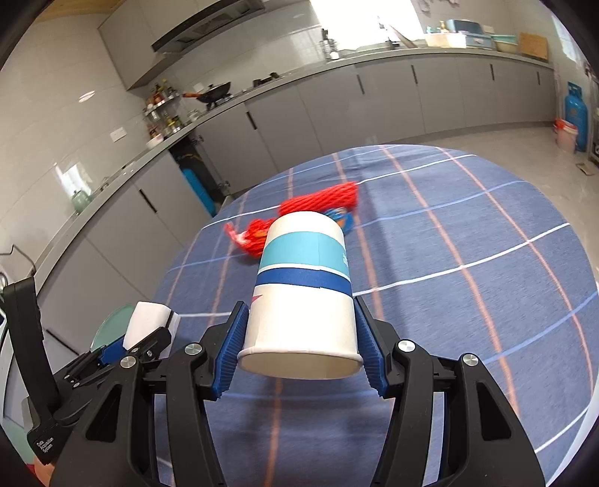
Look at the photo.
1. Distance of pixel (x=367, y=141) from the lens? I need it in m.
~1.571 m.
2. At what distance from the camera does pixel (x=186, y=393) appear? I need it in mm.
~52 mm.
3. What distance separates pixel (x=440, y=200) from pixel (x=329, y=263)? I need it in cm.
~22.0 cm.
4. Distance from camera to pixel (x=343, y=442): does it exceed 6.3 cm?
Yep.
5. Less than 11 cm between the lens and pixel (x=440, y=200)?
Nope.
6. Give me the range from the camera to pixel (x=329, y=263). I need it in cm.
~10.9 cm.
